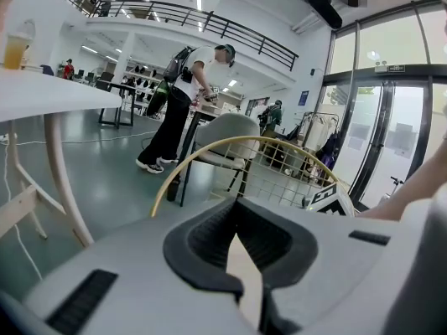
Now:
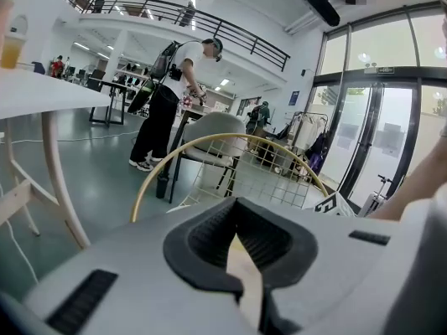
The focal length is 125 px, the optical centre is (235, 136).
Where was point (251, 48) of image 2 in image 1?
[258, 48]
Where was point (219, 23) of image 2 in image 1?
[226, 24]
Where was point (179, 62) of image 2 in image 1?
[191, 65]
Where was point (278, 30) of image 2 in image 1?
[285, 29]
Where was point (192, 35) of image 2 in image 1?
[199, 36]
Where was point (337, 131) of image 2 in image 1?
[348, 132]
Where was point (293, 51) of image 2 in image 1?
[302, 50]
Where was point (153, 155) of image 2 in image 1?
[162, 156]
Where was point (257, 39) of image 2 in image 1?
[265, 39]
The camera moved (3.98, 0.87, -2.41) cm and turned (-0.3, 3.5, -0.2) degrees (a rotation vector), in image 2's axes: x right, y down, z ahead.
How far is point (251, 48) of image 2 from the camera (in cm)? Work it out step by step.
In image 1: (258, 48)
Lens distortion: too large to triangulate
Estimated depth ~ 377.7 cm
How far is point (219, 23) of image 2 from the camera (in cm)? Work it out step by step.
In image 1: (226, 24)
Lens distortion: too large to triangulate
Estimated depth ~ 324.1 cm
